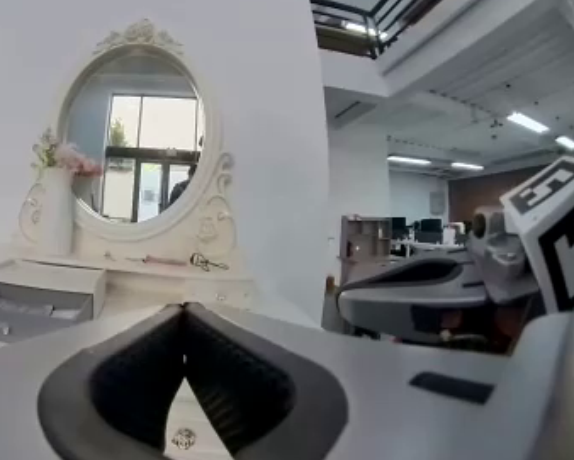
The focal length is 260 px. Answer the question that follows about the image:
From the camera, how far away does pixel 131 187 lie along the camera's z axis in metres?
0.646

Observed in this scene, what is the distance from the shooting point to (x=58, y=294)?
1.146ft

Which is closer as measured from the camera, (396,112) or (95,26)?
(95,26)

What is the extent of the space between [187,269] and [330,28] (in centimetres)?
359.6

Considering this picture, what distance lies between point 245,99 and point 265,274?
54.0 cm

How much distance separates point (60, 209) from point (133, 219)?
0.707 feet

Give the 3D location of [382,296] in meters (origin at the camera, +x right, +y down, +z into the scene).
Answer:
(0.062, 0.042, 0.173)

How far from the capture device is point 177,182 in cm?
69.0

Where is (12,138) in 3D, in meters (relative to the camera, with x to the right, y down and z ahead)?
(-0.808, -0.262, 0.440)

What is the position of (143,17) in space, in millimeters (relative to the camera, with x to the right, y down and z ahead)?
(-408, -694, 562)

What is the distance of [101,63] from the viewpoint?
542 millimetres

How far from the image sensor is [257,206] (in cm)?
76.0

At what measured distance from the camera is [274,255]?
794mm

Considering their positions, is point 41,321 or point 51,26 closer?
point 41,321

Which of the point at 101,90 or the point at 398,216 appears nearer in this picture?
the point at 101,90

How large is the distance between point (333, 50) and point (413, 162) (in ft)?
10.223

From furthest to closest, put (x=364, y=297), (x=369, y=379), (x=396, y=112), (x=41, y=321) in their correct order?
(x=396, y=112), (x=41, y=321), (x=364, y=297), (x=369, y=379)

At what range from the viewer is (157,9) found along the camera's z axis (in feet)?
1.904

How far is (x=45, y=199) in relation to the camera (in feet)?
1.465

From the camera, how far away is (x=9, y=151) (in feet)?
1.446

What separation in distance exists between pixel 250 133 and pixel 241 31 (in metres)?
0.381

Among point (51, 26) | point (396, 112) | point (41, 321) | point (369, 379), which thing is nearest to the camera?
point (369, 379)

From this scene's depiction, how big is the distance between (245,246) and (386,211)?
427.1 cm
